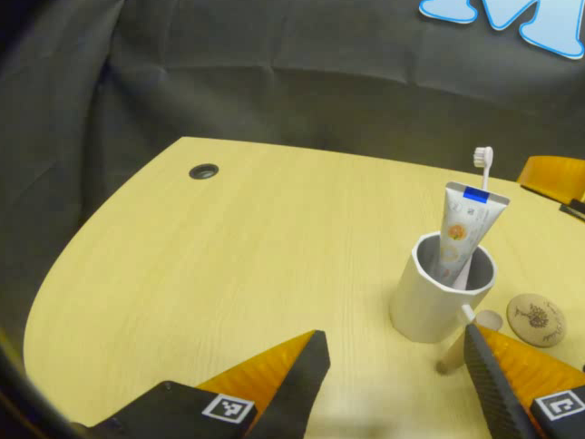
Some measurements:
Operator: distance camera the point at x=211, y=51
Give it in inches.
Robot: 24.2 inches
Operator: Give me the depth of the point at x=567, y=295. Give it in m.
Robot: 0.293 meters
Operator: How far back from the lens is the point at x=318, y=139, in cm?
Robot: 68.3 centimeters
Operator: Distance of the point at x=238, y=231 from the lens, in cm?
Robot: 44.3 centimeters
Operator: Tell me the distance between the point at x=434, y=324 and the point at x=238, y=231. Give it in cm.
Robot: 31.0 centimeters
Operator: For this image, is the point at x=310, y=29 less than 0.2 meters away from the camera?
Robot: no
